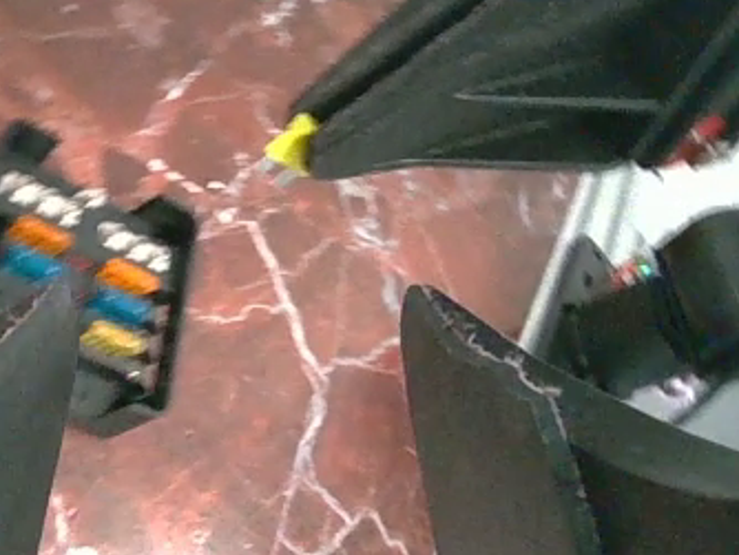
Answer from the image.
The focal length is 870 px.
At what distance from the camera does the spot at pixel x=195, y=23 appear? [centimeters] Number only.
42.6

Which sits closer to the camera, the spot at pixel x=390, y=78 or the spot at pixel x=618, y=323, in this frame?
spot at pixel x=390, y=78

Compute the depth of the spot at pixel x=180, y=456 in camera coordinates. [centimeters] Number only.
32.5

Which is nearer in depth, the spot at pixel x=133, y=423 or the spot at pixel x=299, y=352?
spot at pixel x=133, y=423

